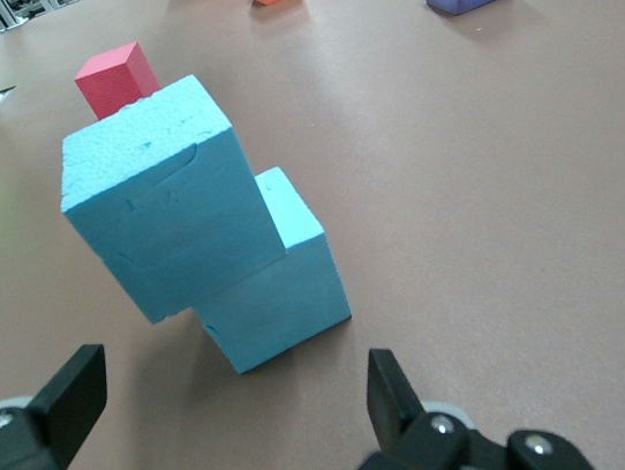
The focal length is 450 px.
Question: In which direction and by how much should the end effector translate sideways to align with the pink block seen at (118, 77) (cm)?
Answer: 14.2 cm left.

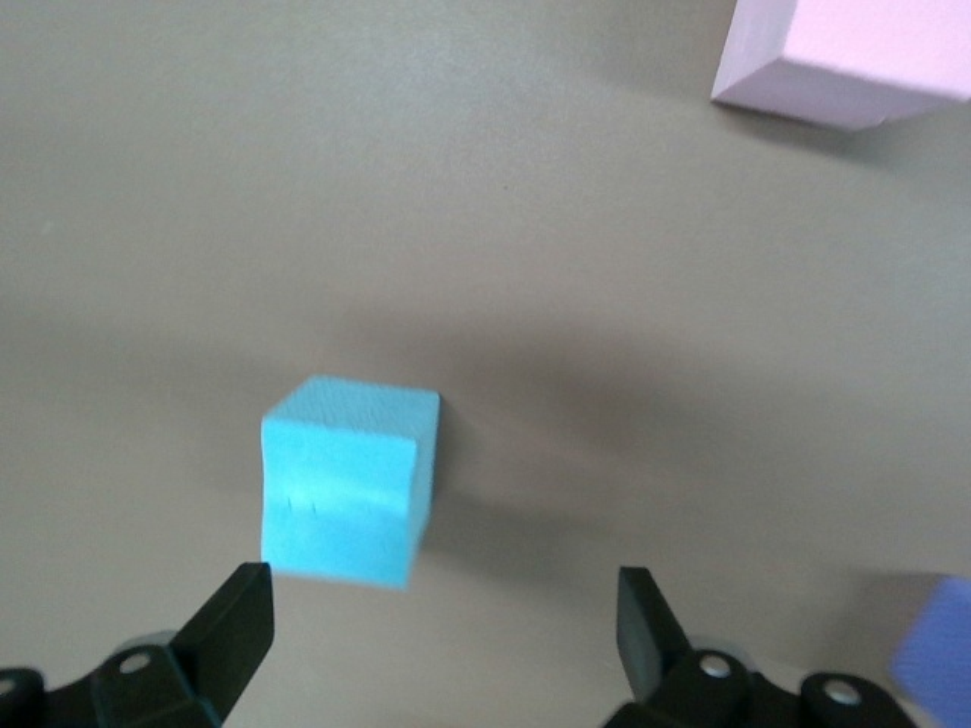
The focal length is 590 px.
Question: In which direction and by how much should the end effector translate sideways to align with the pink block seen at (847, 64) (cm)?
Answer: 11.7 cm right.

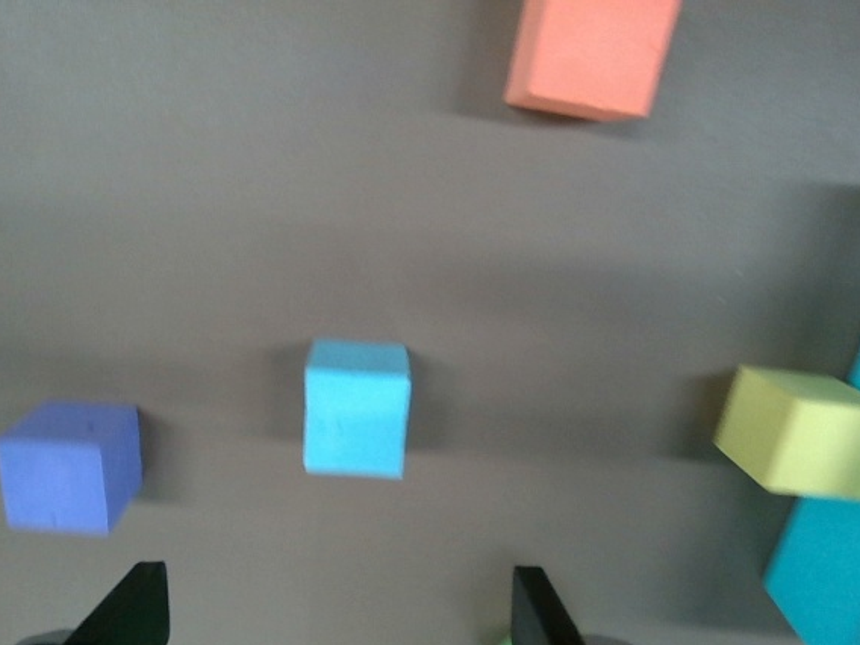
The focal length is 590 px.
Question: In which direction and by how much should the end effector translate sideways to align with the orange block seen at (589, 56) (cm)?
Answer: 10.9 cm right.

